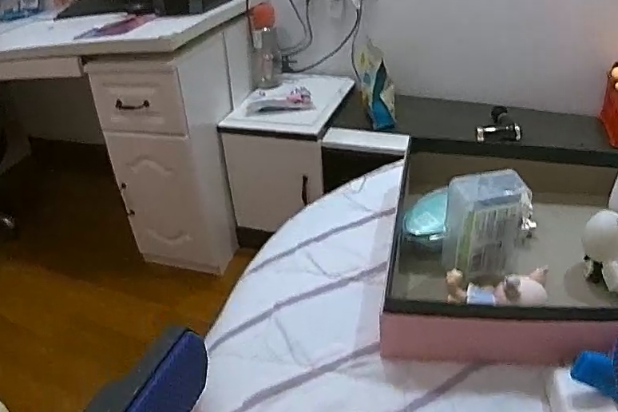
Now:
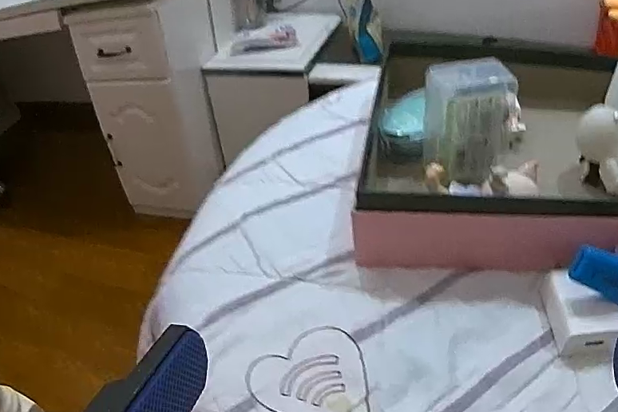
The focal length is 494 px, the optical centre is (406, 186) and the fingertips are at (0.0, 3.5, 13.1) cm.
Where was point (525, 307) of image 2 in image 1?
[530, 399]
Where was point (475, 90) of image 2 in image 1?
[493, 202]
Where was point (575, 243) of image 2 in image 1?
[577, 346]
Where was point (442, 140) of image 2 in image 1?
[461, 243]
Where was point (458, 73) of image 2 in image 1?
[478, 184]
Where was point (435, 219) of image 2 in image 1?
[453, 322]
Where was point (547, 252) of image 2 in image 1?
[552, 351]
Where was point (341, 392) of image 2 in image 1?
out of view
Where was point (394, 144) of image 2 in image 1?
[415, 242]
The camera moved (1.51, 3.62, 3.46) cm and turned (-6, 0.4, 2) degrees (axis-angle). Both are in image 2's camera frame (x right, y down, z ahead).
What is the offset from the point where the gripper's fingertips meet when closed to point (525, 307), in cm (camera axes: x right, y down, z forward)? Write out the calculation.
Match in image 1: (530, 399)
Lens distortion: too large to triangulate
Depth ≈ 28.7 cm
Right of the camera ≈ 7.2 cm
Down from the camera ≈ 7.3 cm
From the fingertips = (right, down, depth) − fingertips = (7.2, 7.3, 28.7) − (0.0, 3.5, 13.1) = (7.2, 3.8, 15.6) cm
Between the fingers? no
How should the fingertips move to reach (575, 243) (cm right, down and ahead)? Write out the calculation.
Match in image 1: (577, 346)
Lens distortion: too large to triangulate
Depth ≈ 29.6 cm
Right of the camera ≈ 10.6 cm
Down from the camera ≈ 3.6 cm
From the fingertips = (right, down, depth) − fingertips = (10.6, 3.6, 29.6) − (0.0, 3.5, 13.1) = (10.6, 0.1, 16.5) cm
Between the fingers? no
